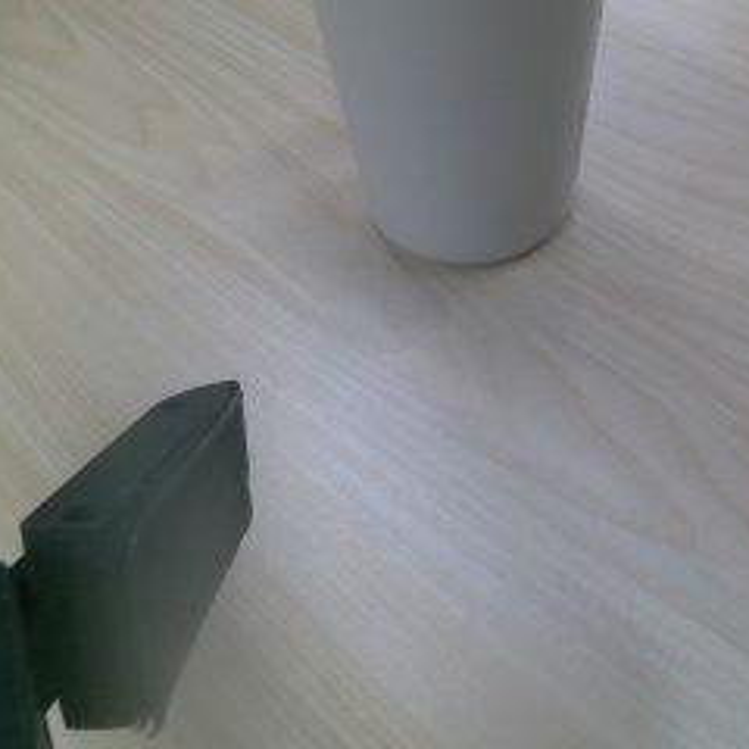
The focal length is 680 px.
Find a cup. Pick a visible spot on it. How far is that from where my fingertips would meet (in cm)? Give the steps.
Where the fingertips would meet: pixel (502, 413), depth ≈ 11.2 cm
Cup: pixel (463, 117), depth ≈ 16.4 cm
Forward = object depth − fingertip depth = 16.4 − 11.2 = 5.2 cm
Right of the fingertips ≈ -0.5 cm
Down from the fingertips ≈ -6.8 cm
Distance = √(forward² + right² + down²) = √(5.2² + (-0.5)² + (-6.8)²) = 8.6 cm
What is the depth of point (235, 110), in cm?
27.1
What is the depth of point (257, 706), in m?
0.15
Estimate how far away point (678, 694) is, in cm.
14.8
